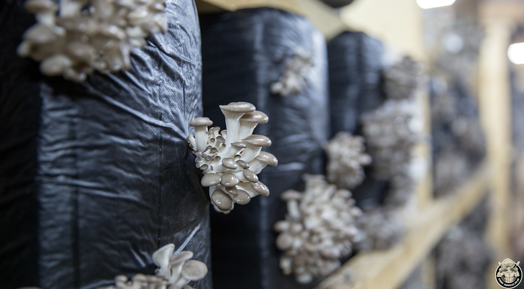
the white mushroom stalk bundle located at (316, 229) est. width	13.6 cm
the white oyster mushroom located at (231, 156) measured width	9.4 cm
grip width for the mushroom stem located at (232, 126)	1.6 cm
